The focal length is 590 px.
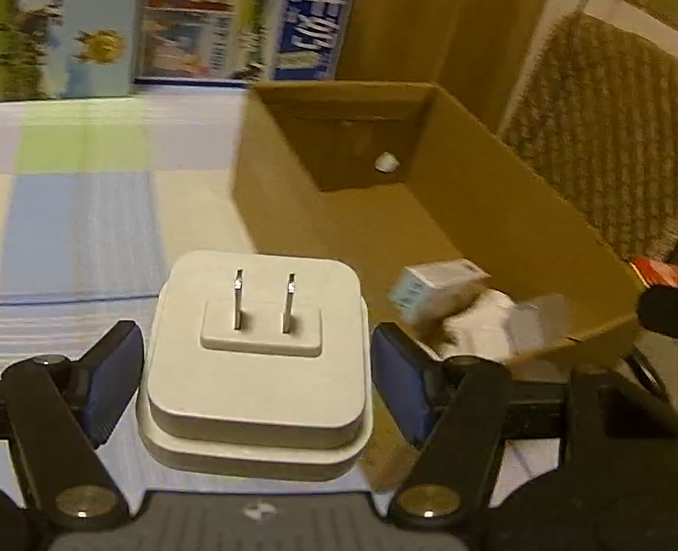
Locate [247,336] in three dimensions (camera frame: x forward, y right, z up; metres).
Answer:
(0.140, -0.022, -0.015)

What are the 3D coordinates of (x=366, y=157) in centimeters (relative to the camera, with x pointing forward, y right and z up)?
(60.5, 2.9, 12.3)

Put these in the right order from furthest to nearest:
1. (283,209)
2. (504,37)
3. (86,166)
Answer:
1. (504,37)
2. (86,166)
3. (283,209)

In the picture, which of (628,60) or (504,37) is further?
(504,37)

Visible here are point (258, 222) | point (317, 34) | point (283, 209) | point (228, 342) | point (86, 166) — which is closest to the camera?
point (228, 342)

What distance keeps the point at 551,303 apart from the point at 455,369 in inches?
15.43

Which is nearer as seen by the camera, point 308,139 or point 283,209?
point 283,209

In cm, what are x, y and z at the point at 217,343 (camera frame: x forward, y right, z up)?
(13.7, -2.8, -1.6)

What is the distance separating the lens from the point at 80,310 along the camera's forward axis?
42.4 cm

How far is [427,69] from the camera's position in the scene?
0.976 m

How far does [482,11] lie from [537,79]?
155 mm

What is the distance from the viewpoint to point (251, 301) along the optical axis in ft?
0.486

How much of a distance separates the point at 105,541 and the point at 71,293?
42.0 cm

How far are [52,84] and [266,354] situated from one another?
0.610 m

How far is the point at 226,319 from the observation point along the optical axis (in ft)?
0.466

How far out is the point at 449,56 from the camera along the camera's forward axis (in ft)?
3.209

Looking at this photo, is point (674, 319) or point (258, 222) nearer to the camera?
point (674, 319)

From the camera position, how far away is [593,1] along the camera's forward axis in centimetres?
88.2

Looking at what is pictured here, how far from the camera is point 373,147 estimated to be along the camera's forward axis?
0.601m

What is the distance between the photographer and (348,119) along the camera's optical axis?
559mm

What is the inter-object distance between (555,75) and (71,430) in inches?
39.62

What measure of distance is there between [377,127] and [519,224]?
17.9 centimetres

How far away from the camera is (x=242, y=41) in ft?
2.297
